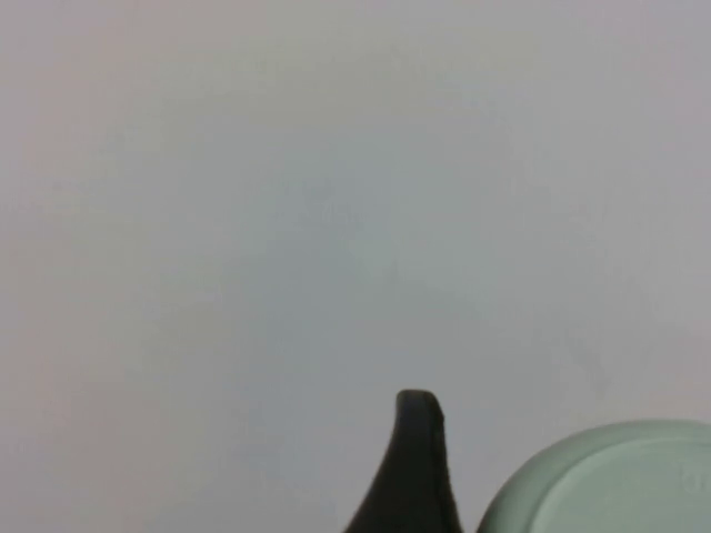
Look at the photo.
Is the spot at pixel <417, 211> further away from the camera than the spot at pixel <416, 433>? True or false? Answer: True
Along the viewing direction, how far away is the spot at pixel <489, 147>? Measure in mm. Answer: About 395 millimetres
How far off is the spot at pixel <2, 348> from whoever took this picture? Measure in mm. Answer: About 402 millimetres
From the camera, how far is the spot at pixel <476, 212>? Measure in mm. Answer: About 394 millimetres
